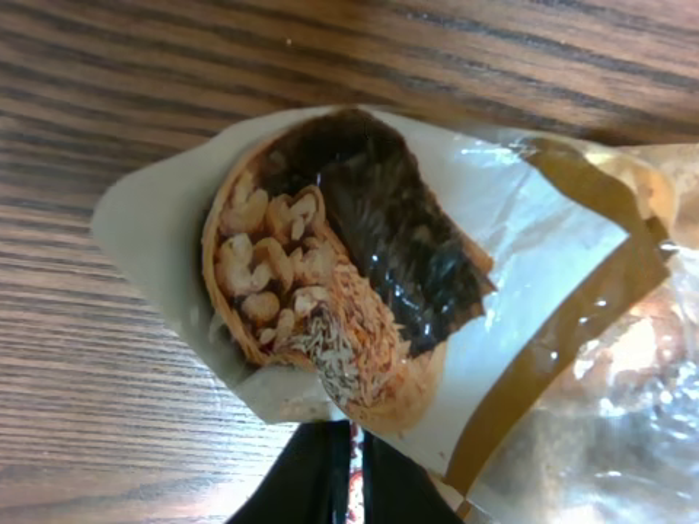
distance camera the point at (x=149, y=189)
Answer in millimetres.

77 mm.

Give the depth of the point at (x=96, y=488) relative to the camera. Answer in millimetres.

126 mm.

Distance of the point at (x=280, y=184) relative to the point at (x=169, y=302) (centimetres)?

3.0 cm.

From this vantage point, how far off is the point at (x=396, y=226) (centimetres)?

7.1 cm.

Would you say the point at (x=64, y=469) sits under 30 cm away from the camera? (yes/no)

Yes.

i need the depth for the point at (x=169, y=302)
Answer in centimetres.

8.4 cm.

